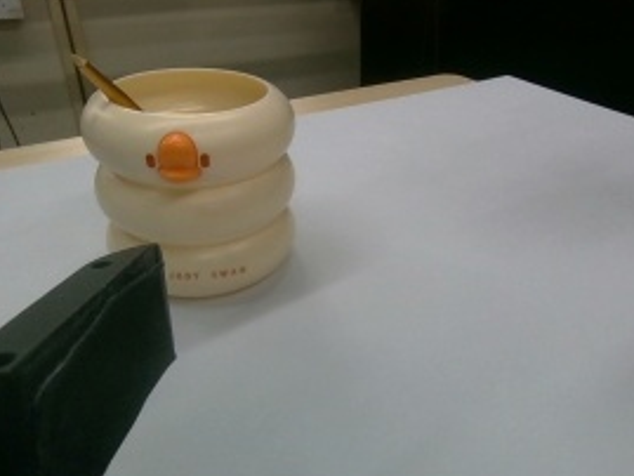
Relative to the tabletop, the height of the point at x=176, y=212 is 5.6 centimeters.
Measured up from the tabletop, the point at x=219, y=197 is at 6.1 centimeters.
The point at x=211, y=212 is 5.5 centimeters above the tabletop.
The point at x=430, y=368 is 0.0 centimeters above the tabletop.
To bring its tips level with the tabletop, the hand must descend 11.4 centimeters.
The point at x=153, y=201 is 6.0 centimeters above the tabletop.
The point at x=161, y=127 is 9.6 centimeters above the tabletop.
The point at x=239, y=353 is 0.0 centimeters above the tabletop.
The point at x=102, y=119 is 9.4 centimeters above the tabletop.
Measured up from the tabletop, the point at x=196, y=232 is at 4.5 centimeters.
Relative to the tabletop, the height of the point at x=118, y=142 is 8.7 centimeters.
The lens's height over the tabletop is 17.7 centimeters.
